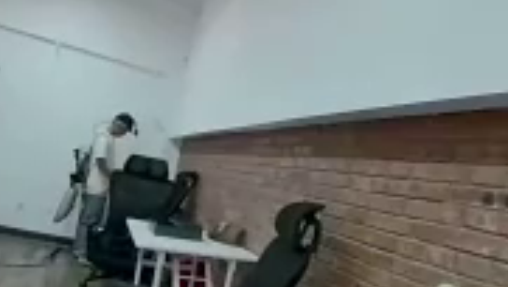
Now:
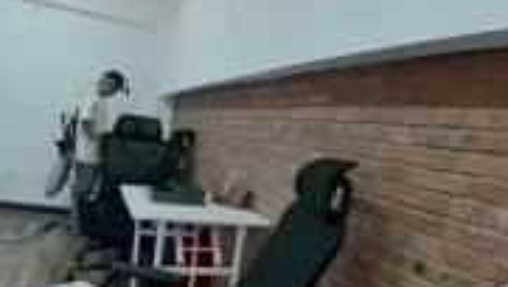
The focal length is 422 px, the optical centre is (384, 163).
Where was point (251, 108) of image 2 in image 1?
[247, 155]
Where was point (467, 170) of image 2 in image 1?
[411, 214]
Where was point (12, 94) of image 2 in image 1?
[30, 127]
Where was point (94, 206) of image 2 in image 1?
[101, 237]
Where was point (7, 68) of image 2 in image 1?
[26, 103]
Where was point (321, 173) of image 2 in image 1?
[295, 212]
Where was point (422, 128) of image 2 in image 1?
[380, 177]
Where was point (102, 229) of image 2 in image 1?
[107, 258]
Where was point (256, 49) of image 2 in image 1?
[253, 103]
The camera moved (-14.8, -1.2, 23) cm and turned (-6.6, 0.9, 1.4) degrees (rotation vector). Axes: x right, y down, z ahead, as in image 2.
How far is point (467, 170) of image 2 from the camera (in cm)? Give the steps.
Same point in image 1: (411, 214)
Lens distortion: small
Corrected for the turn = (411, 214) rotated by (6.6, -0.9, -1.4) degrees = (405, 165)
Parallax in x = 405 - 467 = -62 px
Pixels from centre = 405 - 384 = 21 px
Depth = (focal length · move right - pixels from centre · move ahead) / parallax = (422 · (-14.8) - 21 · 23) / (-62) = (-6245.6 - 483) / (-62) = -6728.6 / (-62) = 108.5 cm
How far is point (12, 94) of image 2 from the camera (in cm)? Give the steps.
Same point in image 1: (30, 127)
Lens distortion: too large to triangulate
Depth by eye ≈ 344.0 cm
